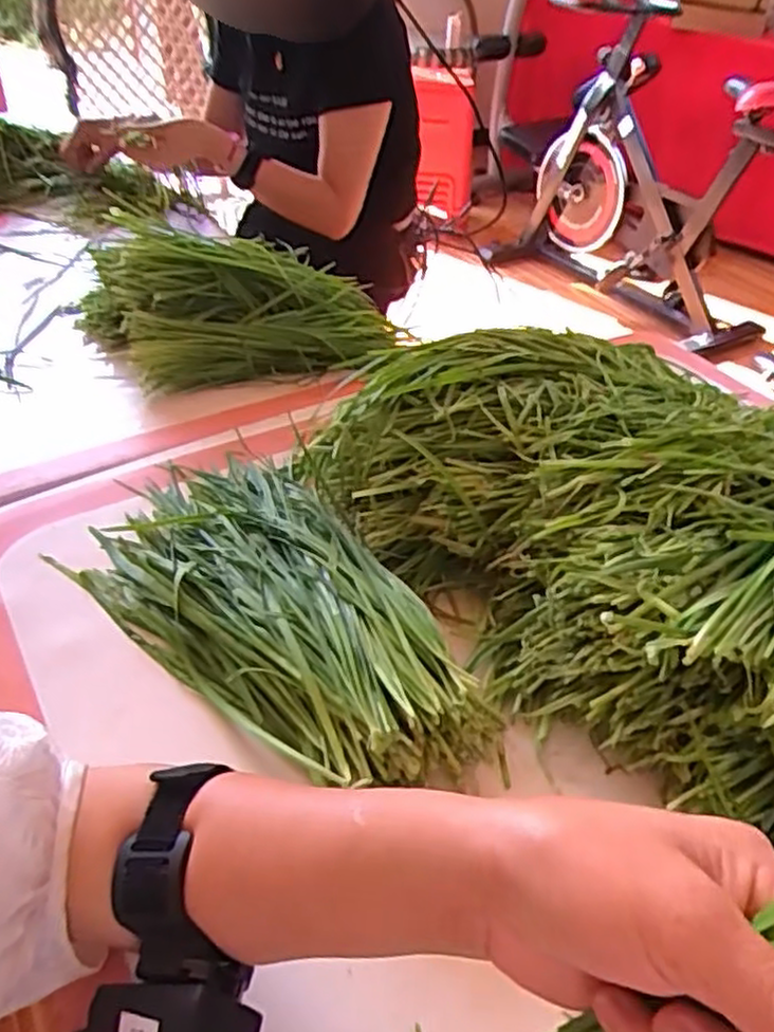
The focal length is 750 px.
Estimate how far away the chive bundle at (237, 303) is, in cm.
78.4
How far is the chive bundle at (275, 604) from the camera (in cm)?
50.8
